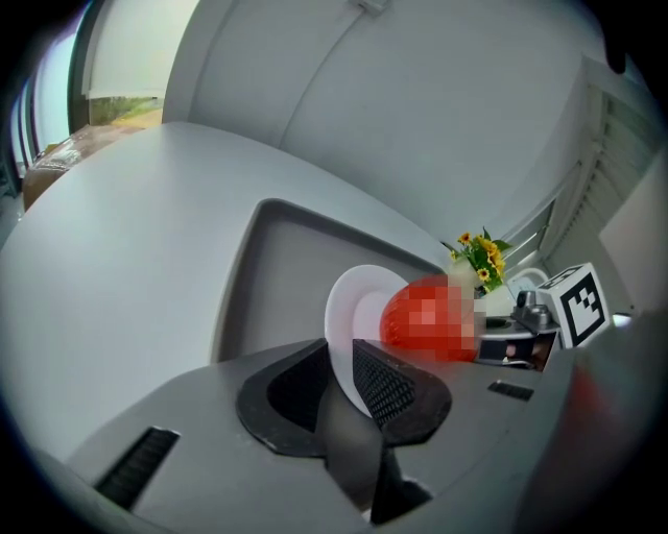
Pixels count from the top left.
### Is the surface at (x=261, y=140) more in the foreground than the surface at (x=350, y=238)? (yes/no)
no

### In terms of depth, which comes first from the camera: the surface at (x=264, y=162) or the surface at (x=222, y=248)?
surface at (x=222, y=248)

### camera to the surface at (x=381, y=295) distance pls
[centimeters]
14.5

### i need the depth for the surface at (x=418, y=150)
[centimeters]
44.9

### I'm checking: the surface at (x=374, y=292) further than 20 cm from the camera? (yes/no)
no

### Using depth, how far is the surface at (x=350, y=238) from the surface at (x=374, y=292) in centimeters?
9.1

